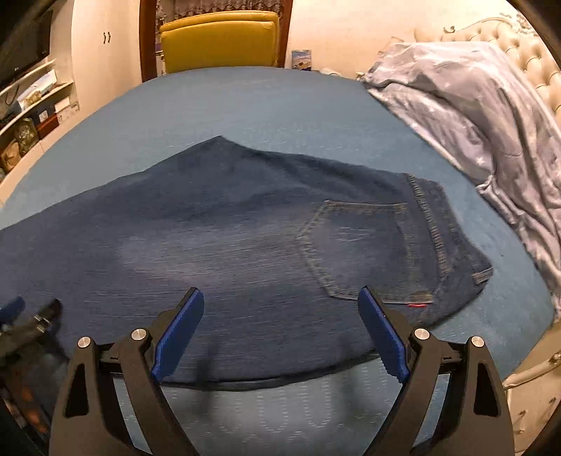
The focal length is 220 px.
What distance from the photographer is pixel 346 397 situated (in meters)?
0.137

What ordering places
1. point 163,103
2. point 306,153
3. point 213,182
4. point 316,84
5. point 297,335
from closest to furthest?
1. point 297,335
2. point 213,182
3. point 306,153
4. point 163,103
5. point 316,84

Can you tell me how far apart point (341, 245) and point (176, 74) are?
1.546 meters

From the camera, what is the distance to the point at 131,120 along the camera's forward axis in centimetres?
45.7

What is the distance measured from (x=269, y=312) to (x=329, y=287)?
6.0 centimetres

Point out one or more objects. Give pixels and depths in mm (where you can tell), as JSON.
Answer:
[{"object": "dark blue denim pants", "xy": [263, 228], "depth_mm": 230}, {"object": "quilted blue bedspread", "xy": [245, 105], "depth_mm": 525}, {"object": "crumpled grey star-print blanket", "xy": [491, 123]}]

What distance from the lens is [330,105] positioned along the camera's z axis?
609 mm

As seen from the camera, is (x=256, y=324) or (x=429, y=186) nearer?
(x=256, y=324)

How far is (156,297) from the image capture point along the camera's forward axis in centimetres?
16.9

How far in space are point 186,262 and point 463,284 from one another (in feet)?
1.031

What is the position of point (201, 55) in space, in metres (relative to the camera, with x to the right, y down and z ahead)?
(-0.576, -1.261, 1.080)

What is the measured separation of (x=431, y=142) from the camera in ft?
1.753

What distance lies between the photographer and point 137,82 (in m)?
1.609

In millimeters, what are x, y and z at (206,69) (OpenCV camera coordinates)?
(-514, -1103, 1097)

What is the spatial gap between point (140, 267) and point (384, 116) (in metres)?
0.832

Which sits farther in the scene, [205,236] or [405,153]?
[405,153]

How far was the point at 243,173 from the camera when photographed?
11.17 inches

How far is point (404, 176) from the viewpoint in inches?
12.57
